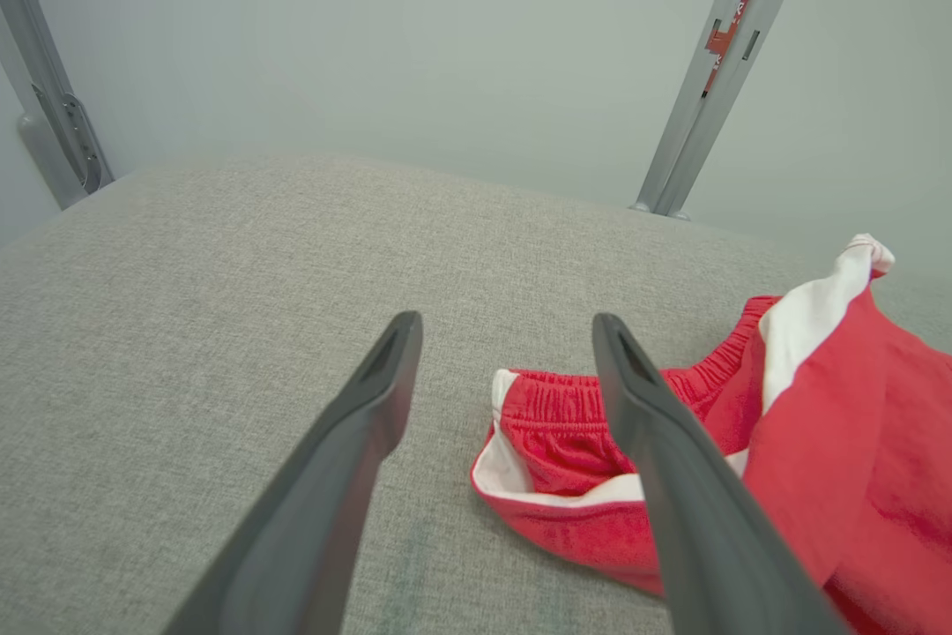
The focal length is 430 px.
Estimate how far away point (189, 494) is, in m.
0.16
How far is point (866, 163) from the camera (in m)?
0.61
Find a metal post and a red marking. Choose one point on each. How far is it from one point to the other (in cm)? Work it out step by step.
Metal post: pixel (698, 123), depth ~ 61.1 cm
Red marking: pixel (721, 39), depth ~ 54.2 cm
Offset across the image ~ 8.3 cm
Depth offset = 61.1 - 54.2 = 6.9 cm
Total distance = sqrt(offset across the image**2 + depth offset**2) = sqrt(8.3**2 + 6.9**2) = 10.8 cm
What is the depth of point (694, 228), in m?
0.38
